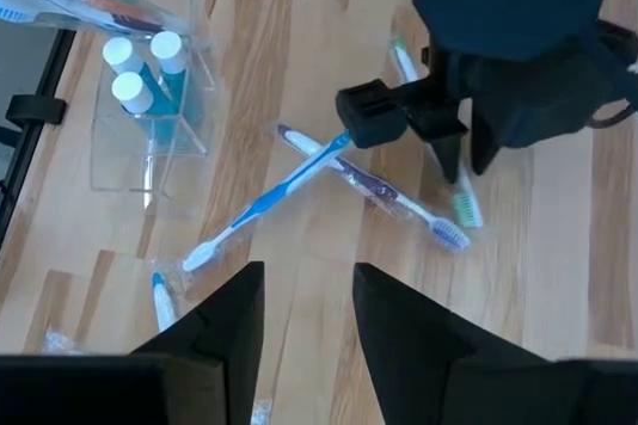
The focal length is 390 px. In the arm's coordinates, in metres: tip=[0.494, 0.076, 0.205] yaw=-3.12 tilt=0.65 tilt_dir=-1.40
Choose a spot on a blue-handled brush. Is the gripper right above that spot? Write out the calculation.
Blue-handled brush: at (273, 191)
Spot straight below the gripper: (314, 306)
Offset right in the picture: about -0.032 m
Offset up in the picture: about 0.092 m
Picture right, in the arm's axes = (cos(yaw), sin(yaw)) = (cos(-3.12), sin(-3.12)) = (-1.000, -0.022)
Picture up, in the arm's axes = (-sin(yaw), cos(yaw)) = (0.022, -1.000)
Move = offset right * picture right + offset up * picture up = -0.032 * (-1.000, -0.022) + 0.092 * (0.022, -1.000) = (0.034, -0.091) m
Goal = tip + move = (0.494, 0.076) + (0.034, -0.091) = (0.528, -0.015) m
Distance to move = sqrt(0.034^2 + (-0.091)^2) = 0.097 m
Lined up (within 0.02 m)? 0.097 >= 0.02, so no
